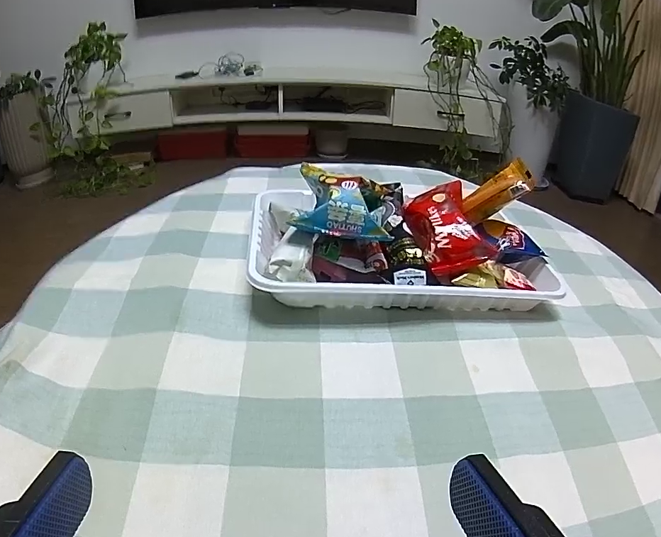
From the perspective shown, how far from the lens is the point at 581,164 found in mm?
1917

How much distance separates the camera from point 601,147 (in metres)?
1.846

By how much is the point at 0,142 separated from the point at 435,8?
7.201ft

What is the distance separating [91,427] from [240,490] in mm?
100

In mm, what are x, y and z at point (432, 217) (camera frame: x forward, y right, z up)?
(368, 88, 45)

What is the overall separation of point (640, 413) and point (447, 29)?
194.8 centimetres

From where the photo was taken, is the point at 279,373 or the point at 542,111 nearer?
the point at 279,373

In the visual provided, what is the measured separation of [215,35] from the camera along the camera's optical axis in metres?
1.845

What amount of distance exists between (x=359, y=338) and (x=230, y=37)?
6.563ft

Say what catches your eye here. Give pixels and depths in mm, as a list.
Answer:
- orange packet [496, 186]: 383 mm
- blue packet [340, 216]: 323 mm
- white tray [407, 300]: 329 mm
- green checked cloth [319, 417]: 248 mm
- red packet [446, 229]: 357 mm
- low white TV cabinet [283, 102]: 1859 mm

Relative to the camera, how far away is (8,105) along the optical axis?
4.870 ft

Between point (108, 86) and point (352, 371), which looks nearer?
point (352, 371)

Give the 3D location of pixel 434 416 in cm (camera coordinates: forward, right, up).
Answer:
(25.5, 6.6, -8.9)

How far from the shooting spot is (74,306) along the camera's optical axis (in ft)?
1.008

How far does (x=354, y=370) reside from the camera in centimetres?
28.3

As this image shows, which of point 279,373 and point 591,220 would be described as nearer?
point 279,373

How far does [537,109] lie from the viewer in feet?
6.030

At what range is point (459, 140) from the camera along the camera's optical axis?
189.3 cm
